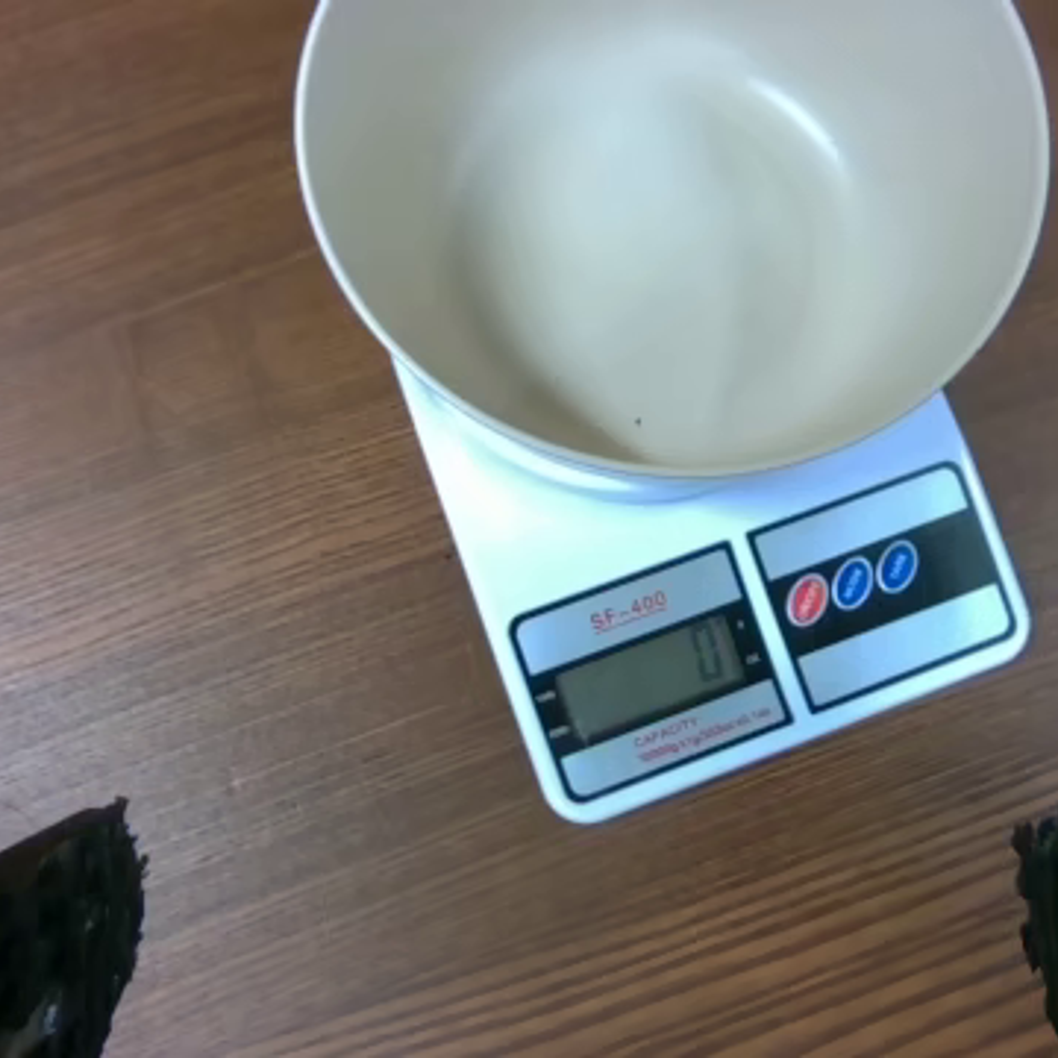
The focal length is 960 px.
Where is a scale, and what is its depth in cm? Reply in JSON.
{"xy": [715, 618], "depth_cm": 27.3}
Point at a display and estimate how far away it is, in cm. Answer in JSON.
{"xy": [671, 671], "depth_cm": 27.1}
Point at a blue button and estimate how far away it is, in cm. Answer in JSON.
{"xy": [853, 577], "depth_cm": 27.7}
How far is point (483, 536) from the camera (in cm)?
27.1
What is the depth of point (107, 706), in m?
0.281
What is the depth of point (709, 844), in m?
0.281
